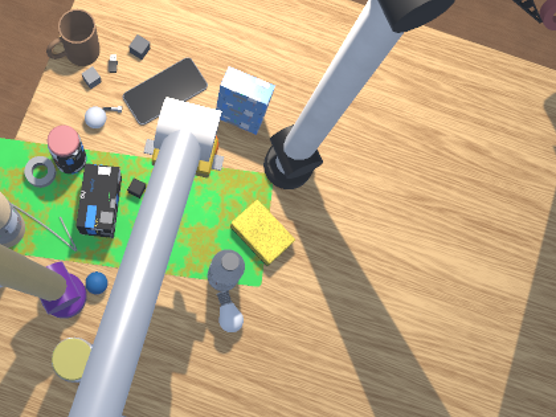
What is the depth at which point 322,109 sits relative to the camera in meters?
1.204

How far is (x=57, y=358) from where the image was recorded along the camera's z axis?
1286mm

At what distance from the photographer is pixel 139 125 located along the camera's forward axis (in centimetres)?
154.5

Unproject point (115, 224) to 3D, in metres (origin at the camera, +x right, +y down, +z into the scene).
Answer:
(-0.312, 0.030, 1.493)

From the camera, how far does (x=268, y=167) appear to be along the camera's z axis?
152.6 centimetres

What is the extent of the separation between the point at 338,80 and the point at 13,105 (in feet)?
4.670

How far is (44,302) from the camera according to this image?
129.8 cm

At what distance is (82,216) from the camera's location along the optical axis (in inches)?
55.39

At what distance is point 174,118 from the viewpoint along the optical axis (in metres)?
0.999

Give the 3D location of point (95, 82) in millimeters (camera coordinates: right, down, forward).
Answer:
(-360, -251, 1536)

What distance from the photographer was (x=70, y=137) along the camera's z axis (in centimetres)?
138.9

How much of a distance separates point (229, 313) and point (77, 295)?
28.9 cm

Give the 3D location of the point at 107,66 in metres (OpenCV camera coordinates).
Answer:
(-0.340, -0.285, 1.555)

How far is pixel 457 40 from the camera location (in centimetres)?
167.6
